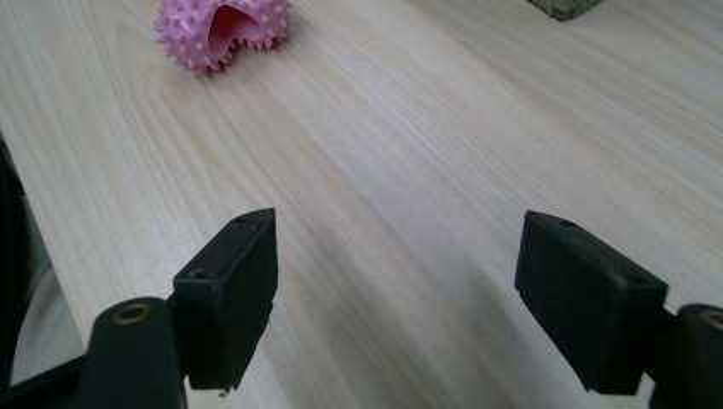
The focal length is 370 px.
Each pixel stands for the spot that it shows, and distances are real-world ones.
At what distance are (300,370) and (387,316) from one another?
0.032 metres

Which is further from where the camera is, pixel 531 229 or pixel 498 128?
pixel 498 128

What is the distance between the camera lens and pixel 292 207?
0.138 metres

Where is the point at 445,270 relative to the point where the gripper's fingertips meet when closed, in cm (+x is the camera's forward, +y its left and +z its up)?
(1.1, -1.9, -1.5)

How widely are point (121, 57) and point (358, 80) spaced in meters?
0.120

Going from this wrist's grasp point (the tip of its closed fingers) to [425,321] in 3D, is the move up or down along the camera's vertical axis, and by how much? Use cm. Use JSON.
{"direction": "down", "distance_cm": 3.1}

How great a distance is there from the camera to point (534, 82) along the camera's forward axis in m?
0.151

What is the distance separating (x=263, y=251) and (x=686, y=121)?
15.9 cm

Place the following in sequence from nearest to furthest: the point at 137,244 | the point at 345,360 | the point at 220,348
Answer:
the point at 220,348, the point at 345,360, the point at 137,244

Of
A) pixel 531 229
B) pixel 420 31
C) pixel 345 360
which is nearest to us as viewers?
pixel 531 229

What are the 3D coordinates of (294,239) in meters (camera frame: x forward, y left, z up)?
(0.132, 0.024, -0.013)

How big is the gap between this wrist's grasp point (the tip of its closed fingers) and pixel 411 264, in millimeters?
21

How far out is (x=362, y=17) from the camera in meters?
0.176

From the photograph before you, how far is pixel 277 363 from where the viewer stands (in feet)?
0.381

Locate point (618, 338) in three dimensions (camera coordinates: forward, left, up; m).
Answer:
(0.064, -0.045, -0.024)

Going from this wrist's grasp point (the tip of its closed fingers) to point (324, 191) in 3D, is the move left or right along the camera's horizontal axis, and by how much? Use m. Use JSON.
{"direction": "left", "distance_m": 0.022}

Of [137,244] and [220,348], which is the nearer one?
[220,348]

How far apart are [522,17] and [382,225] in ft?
0.385

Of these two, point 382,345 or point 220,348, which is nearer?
point 220,348

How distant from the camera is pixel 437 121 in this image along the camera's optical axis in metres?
0.147

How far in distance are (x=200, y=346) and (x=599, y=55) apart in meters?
0.179

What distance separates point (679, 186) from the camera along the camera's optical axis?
12.8 cm

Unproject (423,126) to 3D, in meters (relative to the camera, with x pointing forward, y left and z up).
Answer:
(0.147, -0.025, 0.031)

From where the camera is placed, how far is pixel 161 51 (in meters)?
0.180

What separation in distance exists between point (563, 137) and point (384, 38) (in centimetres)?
8.8

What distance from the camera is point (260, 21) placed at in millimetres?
154

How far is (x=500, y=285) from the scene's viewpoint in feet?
0.393
